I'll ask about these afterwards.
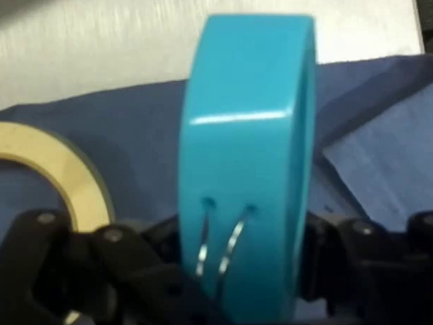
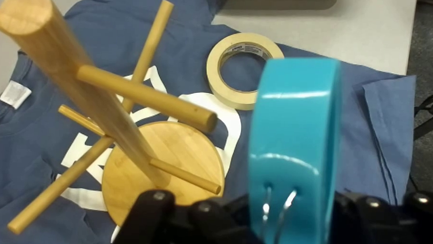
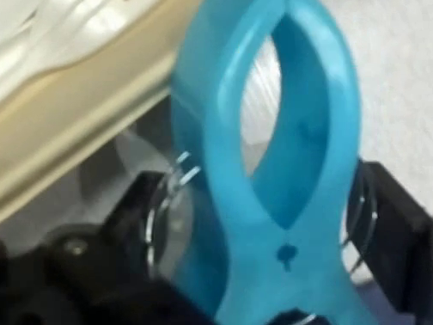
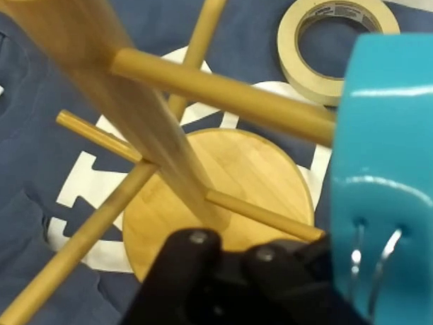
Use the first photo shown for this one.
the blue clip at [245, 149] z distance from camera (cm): 11.7
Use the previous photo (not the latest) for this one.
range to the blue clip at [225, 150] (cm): 11.7
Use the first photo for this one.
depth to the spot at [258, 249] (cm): 12.6
